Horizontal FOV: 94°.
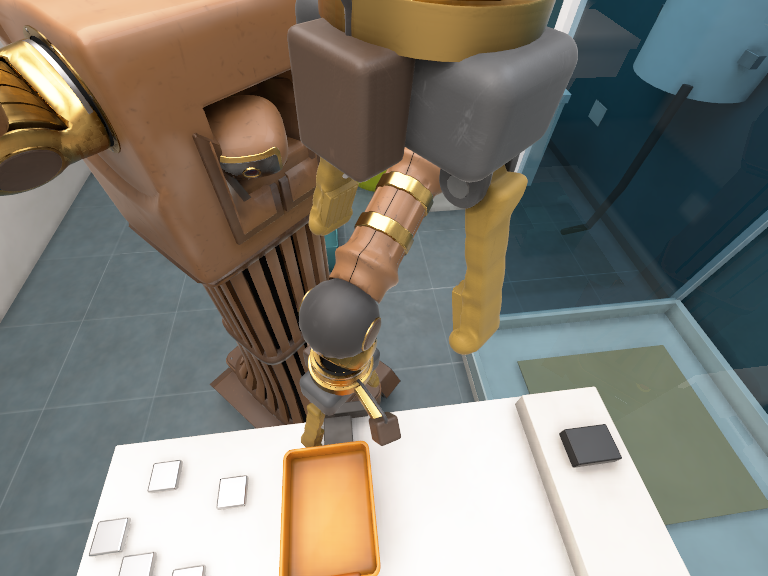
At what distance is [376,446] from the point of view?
20.13 inches

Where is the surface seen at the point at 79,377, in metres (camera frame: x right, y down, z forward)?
(-1.228, 0.361, 1.452)

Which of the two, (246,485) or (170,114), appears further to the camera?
(246,485)

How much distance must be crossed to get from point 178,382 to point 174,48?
140.4 centimetres

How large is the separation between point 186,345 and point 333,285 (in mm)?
1503

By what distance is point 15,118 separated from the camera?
318 millimetres

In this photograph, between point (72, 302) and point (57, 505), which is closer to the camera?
point (57, 505)

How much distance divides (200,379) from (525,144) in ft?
5.289

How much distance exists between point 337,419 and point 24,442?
1.503 meters

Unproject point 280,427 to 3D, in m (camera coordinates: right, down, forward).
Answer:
(-0.150, 0.203, 0.524)

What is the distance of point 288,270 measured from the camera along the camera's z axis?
0.721 meters

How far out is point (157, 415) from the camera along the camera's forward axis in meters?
1.369

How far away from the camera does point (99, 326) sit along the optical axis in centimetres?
159.6

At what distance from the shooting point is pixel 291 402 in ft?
3.536

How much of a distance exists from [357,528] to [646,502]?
0.358 meters

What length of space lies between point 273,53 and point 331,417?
0.481 metres

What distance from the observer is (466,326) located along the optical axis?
175 mm

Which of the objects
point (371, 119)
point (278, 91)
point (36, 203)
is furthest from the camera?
point (36, 203)

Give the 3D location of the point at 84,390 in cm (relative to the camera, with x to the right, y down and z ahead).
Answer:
(-118.1, 40.4, 142.0)

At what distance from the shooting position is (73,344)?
1.540 meters

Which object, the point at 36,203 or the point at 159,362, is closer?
the point at 159,362

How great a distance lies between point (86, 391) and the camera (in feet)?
4.653

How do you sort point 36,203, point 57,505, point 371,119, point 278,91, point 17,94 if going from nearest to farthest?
point 371,119
point 17,94
point 278,91
point 57,505
point 36,203
